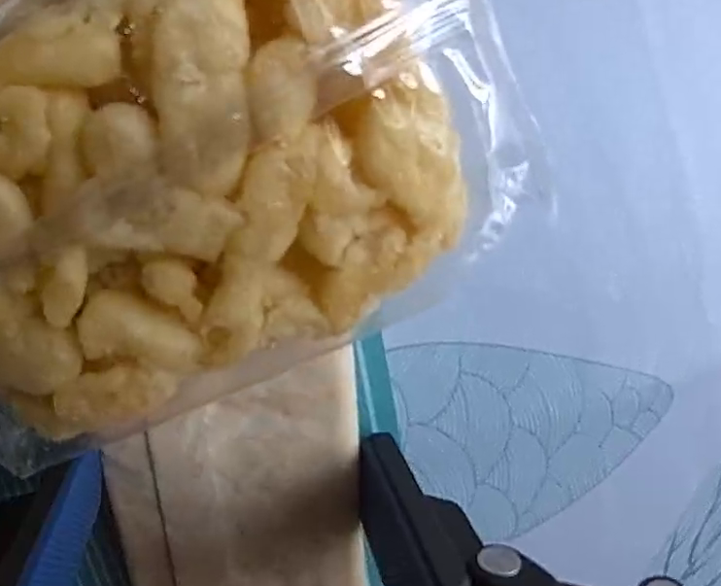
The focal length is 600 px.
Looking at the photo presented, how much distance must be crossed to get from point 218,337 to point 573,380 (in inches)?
3.25

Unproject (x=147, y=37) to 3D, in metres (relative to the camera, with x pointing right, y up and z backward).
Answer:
(-0.025, 0.032, -0.065)

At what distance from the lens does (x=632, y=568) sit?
5.38 inches

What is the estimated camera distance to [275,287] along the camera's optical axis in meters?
0.080

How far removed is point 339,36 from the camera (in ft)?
0.234

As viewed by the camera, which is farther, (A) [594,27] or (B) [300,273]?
(A) [594,27]

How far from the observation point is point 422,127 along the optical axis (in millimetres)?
79

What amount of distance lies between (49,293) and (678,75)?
0.133 m

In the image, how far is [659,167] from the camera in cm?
11.9

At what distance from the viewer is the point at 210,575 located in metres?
0.117

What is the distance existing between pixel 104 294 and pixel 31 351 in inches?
0.54

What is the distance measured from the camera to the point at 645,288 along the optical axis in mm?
123

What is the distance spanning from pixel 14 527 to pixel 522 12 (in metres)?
0.135

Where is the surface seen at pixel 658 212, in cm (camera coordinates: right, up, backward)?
(6.8, 1.7, -12.1)

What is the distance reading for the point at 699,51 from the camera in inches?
4.53

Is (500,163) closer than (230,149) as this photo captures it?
No

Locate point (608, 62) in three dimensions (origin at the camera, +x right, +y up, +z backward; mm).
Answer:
(56, 48, -115)

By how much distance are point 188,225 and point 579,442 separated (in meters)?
0.101

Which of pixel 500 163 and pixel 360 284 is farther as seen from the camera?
pixel 500 163

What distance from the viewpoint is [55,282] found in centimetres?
7.1

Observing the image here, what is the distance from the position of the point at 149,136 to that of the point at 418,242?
0.129ft
